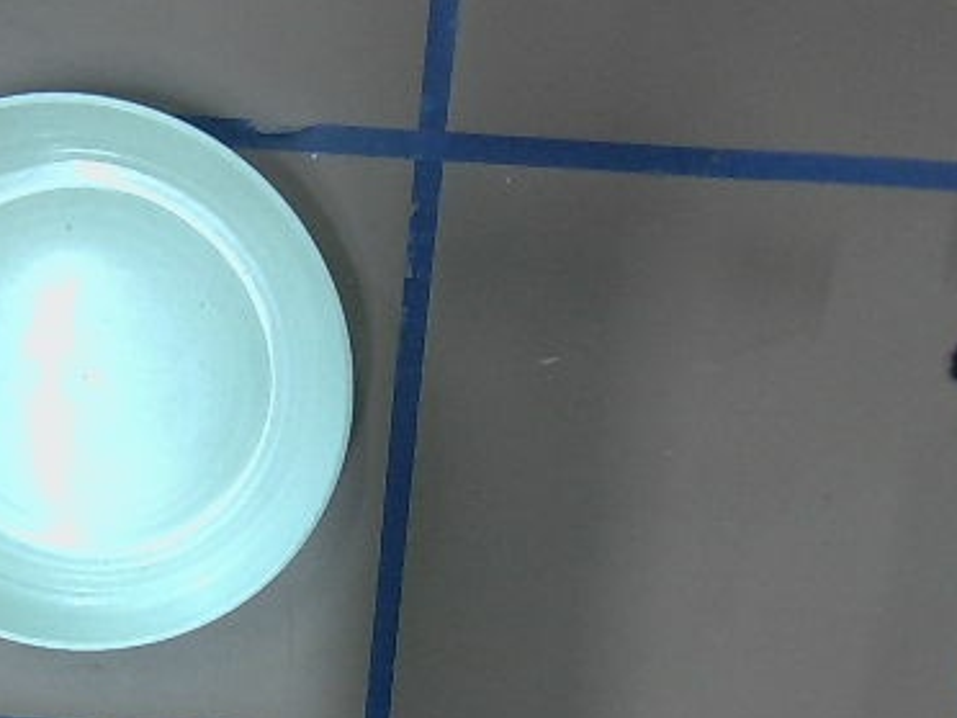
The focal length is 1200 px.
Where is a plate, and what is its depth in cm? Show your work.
Position in the image: (70, 366)
Opposite edges: (72, 96), (72, 647)
Span in pixels = 647 − 96 = 551 px
True span ≈ 19.3 cm
Depth = focal length × true span / span in pixels = 1200 × 19.3 / 551 = 42.0 cm
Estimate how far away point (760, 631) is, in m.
0.471
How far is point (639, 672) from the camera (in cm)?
47.7
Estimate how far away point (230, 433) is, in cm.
44.0
